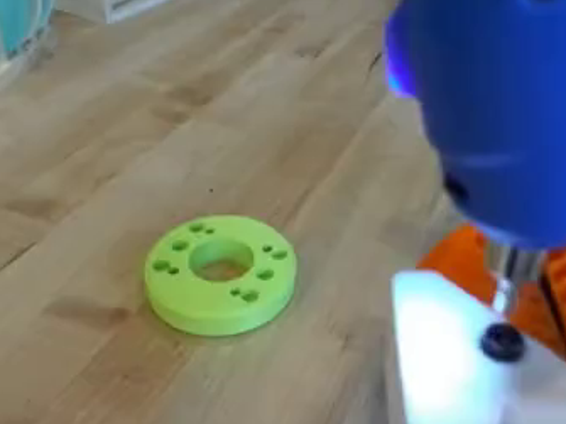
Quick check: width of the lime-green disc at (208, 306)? I'd say 8.6 cm.
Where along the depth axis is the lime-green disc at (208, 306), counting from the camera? It's about 33.9 cm away.
